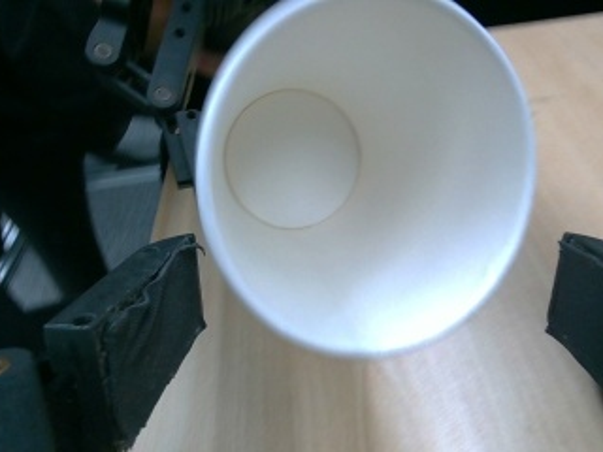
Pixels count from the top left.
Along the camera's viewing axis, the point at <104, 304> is 6.7cm out.
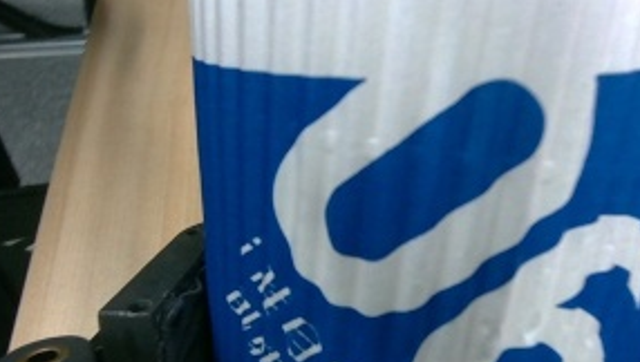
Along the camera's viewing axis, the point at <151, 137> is 25.9cm out.
